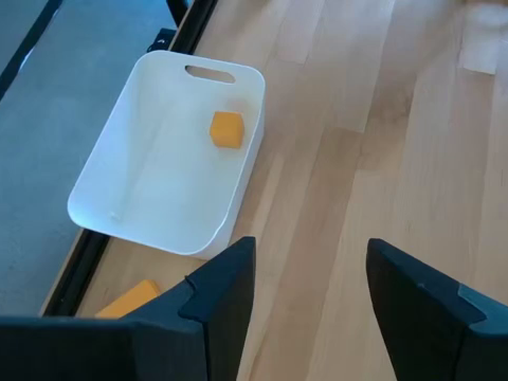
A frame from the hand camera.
Would the fingertips undershoot the white bin at pixel column 157, row 196 if the gripper advanced 20 in?
1. Yes 2. No

2. No

Is the block at pixel column 228, row 130 farther from the gripper's fingertips than 7.9 in, taking the shortest straight path?
1. No 2. Yes

2. Yes

Pick left or right: where is the gripper relative to the white bin at pixel column 157, row 196 in the picture?
1. left 2. right

2. right

The block at pixel column 228, row 130 doesn't move. Which direction in the frame, up or down, does the white bin at pixel column 157, row 196 have to travel to reach it?
1. up 2. down

1. up

